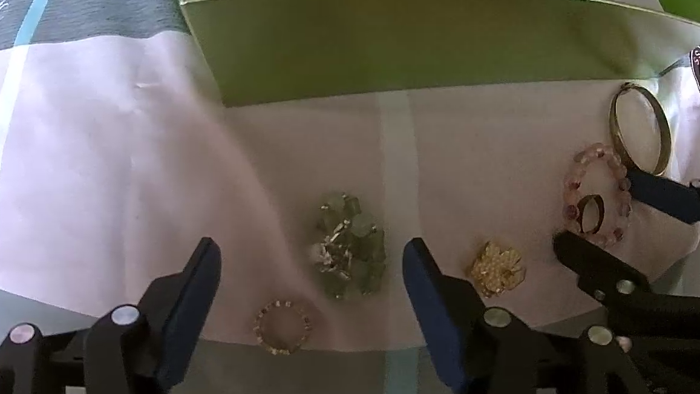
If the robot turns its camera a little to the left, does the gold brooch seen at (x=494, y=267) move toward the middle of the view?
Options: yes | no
no
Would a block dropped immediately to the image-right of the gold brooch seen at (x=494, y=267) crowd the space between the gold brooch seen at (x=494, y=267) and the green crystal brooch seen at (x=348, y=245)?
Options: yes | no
no
